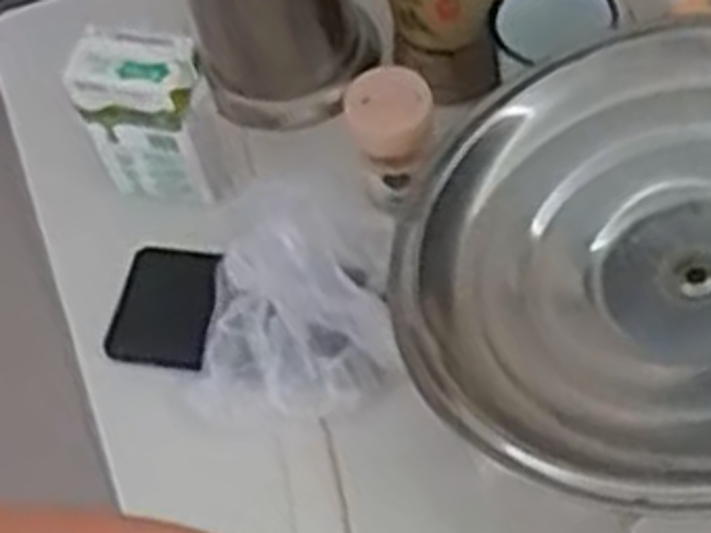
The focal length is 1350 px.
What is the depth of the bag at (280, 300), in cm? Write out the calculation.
Edge pixels: (292, 180), (294, 419)
True size ≈ 12.9 cm
Size in pixels = √((294 - 292)² + (419 - 180)²) = 239 px
Depth = focal length · true size / size in pixels = 1350 · 12.9 / 239 = 72.9 cm
